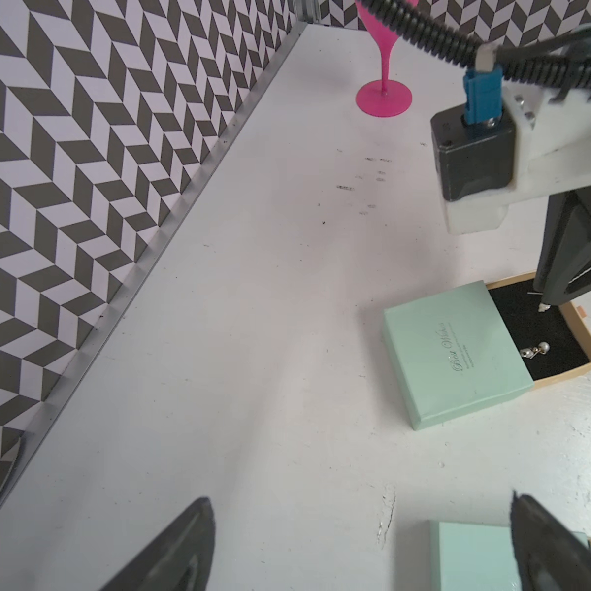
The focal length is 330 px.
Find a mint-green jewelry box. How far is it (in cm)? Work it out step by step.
Location: (458, 362)
Opposite edges: (395, 372), (509, 334)
Size in the image = √((509 − 395)² + (372 − 334)²) = 120 px
Physical size ≈ 9.6 cm
Distance from the camera = focal length × physical size / size in the image = 330 × 9.6 / 120 = 26.4 cm
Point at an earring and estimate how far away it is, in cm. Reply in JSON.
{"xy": [530, 351], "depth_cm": 27.2}
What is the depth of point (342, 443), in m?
0.26
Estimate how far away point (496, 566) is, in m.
0.20
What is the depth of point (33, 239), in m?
0.27
